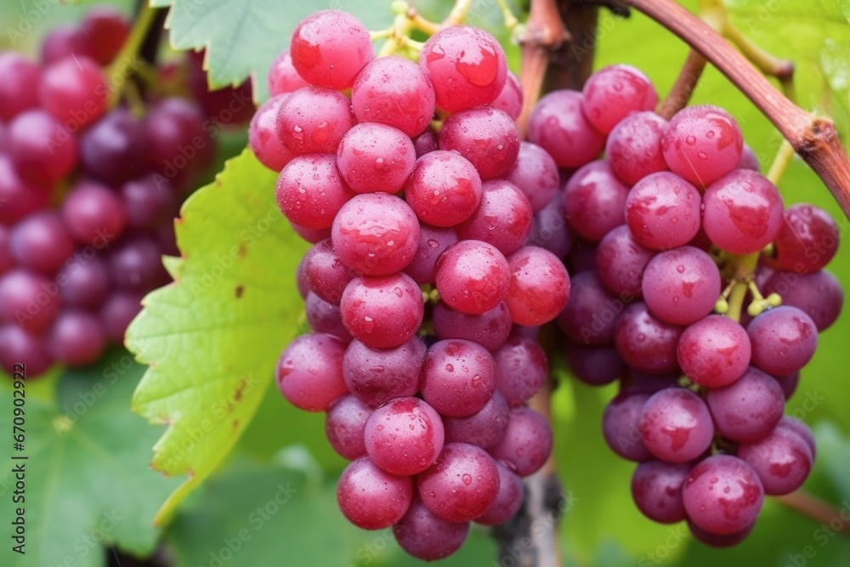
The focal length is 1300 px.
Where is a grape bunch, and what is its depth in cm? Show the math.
Location: (689, 300)
Endpoints: (625, 65), (744, 538)
Size in pixels = √((744 - 625)² + (538 - 65)²) = 488 px
Physical size ≈ 12.0 cm
Depth = focal length × physical size / size in pixels = 1300 × 12.0 / 488 = 32.0 cm
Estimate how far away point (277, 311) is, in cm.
38.5
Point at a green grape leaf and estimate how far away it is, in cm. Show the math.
Location: (216, 321)
Endpoints: (162, 520), (257, 161)
Size in pixels = √((257 - 162)² + (520 - 161)²) = 371 px
Physical size ≈ 10.6 cm
Depth = focal length × physical size / size in pixels = 1300 × 10.6 / 371 = 37.1 cm
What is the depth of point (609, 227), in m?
0.329
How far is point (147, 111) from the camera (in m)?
0.453
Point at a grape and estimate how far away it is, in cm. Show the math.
Location: (376, 235)
Endpoints: (331, 229), (418, 238)
Size in pixels = √((418 - 331)² + (238 - 229)²) = 87 px
Physical size ≈ 1.9 cm
Depth = focal length × physical size / size in pixels = 1300 × 1.9 / 87 = 28.4 cm
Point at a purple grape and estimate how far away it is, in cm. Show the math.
Location: (383, 371)
Endpoints: (343, 377), (422, 363)
Size in pixels = √((422 - 343)² + (377 - 363)²) = 80 px
Physical size ≈ 1.8 cm
Depth = focal length × physical size / size in pixels = 1300 × 1.8 / 80 = 29.2 cm
